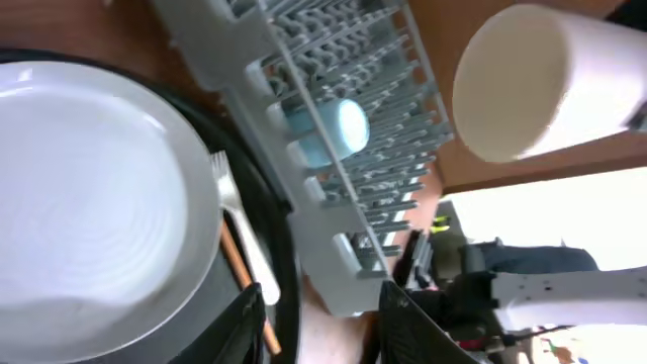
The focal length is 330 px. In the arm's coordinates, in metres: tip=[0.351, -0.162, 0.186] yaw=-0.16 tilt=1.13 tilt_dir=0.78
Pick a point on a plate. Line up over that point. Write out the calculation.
Plate: pixel (111, 211)
Spot straight below the gripper: (82, 300)
Offset right in the image: about 0.005 m
Offset up in the image: about 0.059 m
Image right, in the arm's axes = (cos(yaw), sin(yaw)) = (cos(-0.16), sin(-0.16)) = (0.987, -0.159)
Image up, in the arm's axes = (-sin(yaw), cos(yaw)) = (0.159, 0.987)
Move = offset right * image right + offset up * image up = 0.005 * (0.987, -0.159) + 0.059 * (0.159, 0.987) = (0.014, 0.057) m
Target = tip + move = (0.351, -0.162) + (0.014, 0.057) = (0.365, -0.105) m
Distance to move = sqrt(0.014^2 + 0.057^2) = 0.059 m
Lined up already (within 0.02 m)? 0.059 >= 0.02, so no
